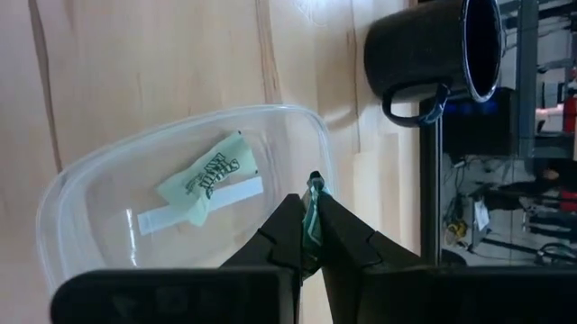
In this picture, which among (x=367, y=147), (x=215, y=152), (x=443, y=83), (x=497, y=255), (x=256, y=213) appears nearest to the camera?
(x=215, y=152)

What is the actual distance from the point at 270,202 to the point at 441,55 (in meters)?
0.175

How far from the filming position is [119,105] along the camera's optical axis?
146 mm

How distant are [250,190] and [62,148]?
0.350ft

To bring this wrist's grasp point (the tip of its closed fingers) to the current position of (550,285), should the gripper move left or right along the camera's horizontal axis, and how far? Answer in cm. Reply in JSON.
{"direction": "right", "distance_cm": 2.1}

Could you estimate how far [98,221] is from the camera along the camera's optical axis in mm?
143

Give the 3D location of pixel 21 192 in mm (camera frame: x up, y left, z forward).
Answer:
(-13, 113, 124)

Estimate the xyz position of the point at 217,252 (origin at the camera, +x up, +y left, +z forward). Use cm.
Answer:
(-5.9, 4.4, 18.9)

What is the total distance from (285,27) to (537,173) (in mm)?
2930

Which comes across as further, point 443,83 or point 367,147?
point 367,147

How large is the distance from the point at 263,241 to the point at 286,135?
156 millimetres

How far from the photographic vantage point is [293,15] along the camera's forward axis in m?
0.218

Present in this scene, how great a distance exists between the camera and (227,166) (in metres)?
0.188

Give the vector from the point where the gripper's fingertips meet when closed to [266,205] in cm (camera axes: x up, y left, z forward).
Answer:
(-1.3, 2.5, 10.4)

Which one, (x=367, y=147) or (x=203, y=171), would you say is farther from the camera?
(x=367, y=147)

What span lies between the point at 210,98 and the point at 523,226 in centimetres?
319.4

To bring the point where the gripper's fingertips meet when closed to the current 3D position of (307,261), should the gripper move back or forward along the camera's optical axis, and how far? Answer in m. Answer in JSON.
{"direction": "back", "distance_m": 0.021}

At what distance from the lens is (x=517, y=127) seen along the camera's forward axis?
201.6 centimetres

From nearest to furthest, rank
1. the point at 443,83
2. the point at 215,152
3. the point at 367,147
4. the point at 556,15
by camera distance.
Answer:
the point at 215,152, the point at 443,83, the point at 367,147, the point at 556,15

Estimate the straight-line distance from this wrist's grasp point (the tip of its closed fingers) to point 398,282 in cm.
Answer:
6.2

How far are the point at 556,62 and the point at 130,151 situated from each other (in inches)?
111.70

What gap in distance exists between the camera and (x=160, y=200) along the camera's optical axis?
0.533ft

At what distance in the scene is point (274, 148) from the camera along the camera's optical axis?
0.214 metres

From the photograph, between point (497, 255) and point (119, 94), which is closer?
point (119, 94)

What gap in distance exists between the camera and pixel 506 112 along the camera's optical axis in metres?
1.944

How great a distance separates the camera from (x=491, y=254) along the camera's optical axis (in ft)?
8.647

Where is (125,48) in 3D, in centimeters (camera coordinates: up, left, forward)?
(5.7, 8.1, 14.6)
